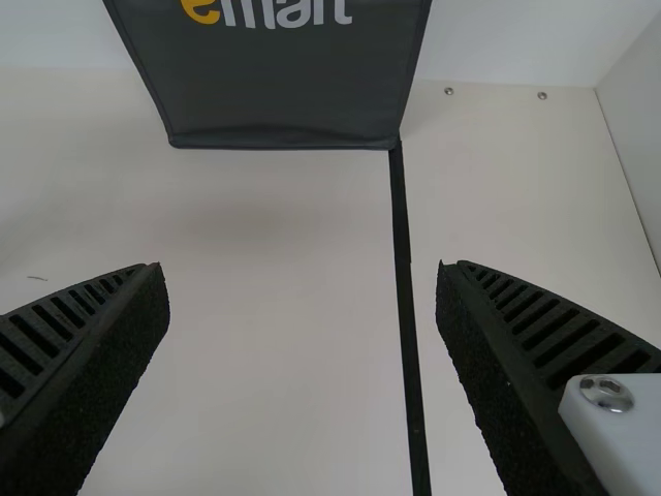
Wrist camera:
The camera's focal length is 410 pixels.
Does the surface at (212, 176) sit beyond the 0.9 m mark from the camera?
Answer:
Nope.
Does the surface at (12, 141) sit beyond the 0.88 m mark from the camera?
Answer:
Nope.
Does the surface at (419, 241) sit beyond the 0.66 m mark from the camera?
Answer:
Nope.
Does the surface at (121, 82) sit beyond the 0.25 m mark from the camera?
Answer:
Yep.
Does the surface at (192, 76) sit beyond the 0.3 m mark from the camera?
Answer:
Yep.
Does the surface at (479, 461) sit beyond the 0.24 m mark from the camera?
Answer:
Yep.
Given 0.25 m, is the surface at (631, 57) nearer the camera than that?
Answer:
Nope.
